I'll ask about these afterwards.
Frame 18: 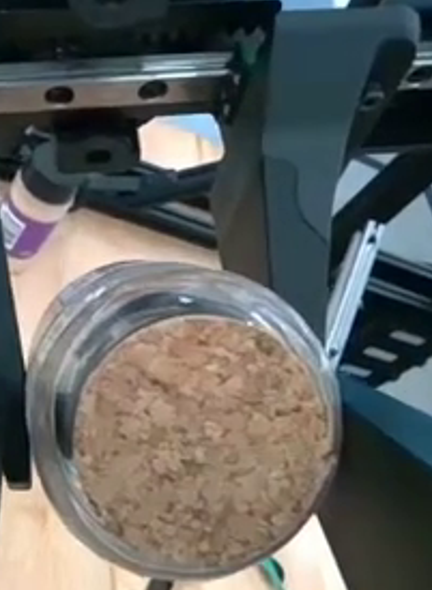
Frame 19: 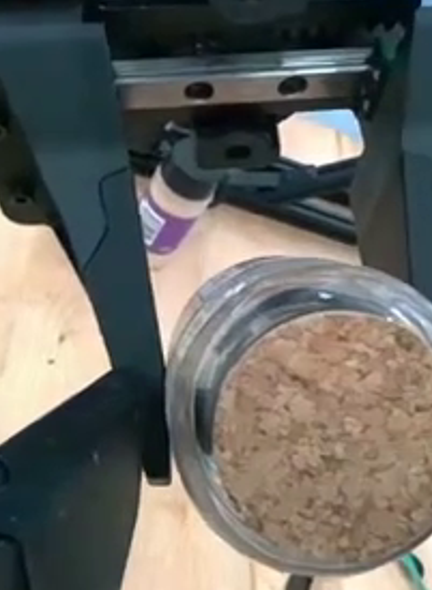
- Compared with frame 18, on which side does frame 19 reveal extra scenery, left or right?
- Left
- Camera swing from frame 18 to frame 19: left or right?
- Left
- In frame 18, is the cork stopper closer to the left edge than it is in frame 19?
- Yes
